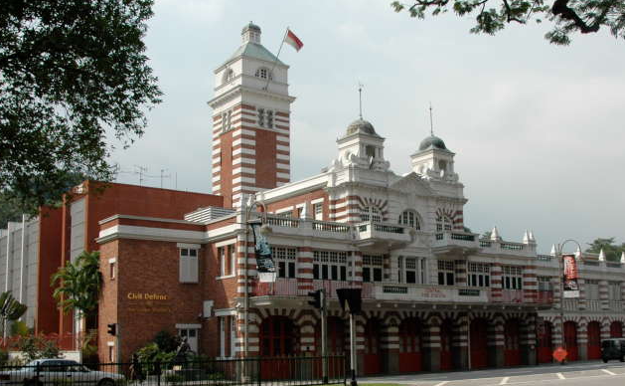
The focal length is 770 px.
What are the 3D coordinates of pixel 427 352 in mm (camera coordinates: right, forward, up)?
(6951, 46333, -9618)

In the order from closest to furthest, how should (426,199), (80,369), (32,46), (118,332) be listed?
(32,46) < (80,369) < (118,332) < (426,199)

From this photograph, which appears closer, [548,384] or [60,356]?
[548,384]

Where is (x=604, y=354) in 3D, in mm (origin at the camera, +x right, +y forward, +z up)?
(19656, 51702, -10865)

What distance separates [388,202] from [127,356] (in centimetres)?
1785

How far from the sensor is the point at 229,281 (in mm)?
40384

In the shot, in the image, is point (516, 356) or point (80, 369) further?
point (516, 356)

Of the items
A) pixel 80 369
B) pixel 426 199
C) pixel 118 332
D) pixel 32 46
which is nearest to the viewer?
pixel 32 46

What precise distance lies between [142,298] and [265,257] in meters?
7.79

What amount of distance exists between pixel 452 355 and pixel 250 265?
1608cm

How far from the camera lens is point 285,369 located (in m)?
29.6

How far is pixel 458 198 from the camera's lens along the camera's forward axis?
51005 millimetres

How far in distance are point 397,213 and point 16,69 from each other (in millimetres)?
28470

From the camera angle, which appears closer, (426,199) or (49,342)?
(49,342)

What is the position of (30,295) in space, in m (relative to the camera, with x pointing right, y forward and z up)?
(-20.82, 56.71, -7.59)

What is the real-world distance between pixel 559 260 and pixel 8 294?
125ft

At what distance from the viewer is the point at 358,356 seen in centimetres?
4271

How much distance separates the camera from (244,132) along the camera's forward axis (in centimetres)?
5389

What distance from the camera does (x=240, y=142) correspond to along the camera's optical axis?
53604 mm

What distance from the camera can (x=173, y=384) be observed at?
2337cm

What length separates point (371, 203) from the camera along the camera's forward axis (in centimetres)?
4606

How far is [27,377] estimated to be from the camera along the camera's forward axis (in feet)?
76.5

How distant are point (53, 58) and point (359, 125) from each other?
27.1 metres
